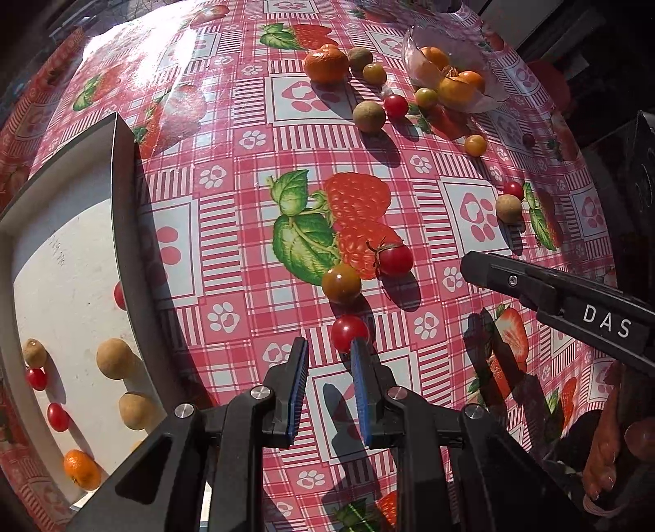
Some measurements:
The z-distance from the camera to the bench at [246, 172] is 6 inches.
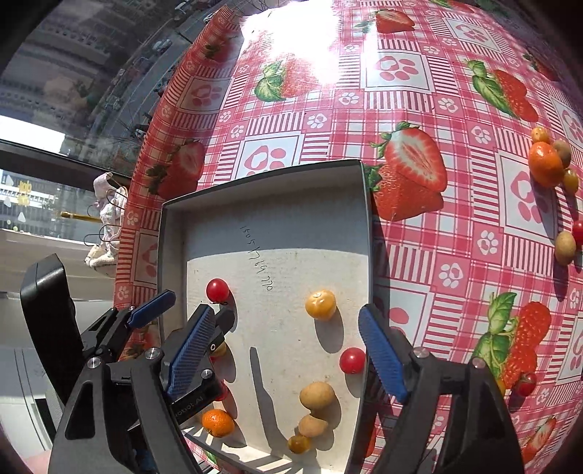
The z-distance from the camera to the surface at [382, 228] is 6 inches.
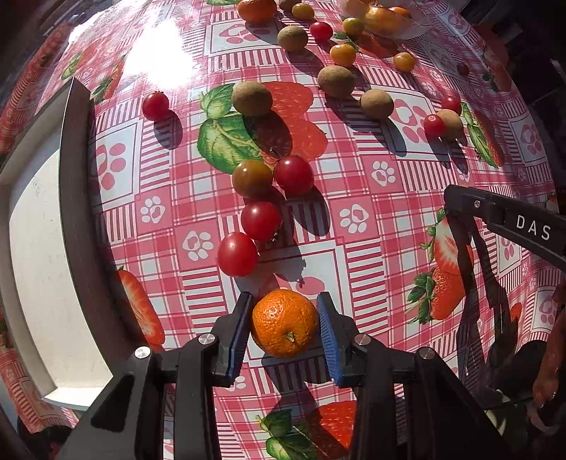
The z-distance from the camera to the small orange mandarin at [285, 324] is 4 inches.
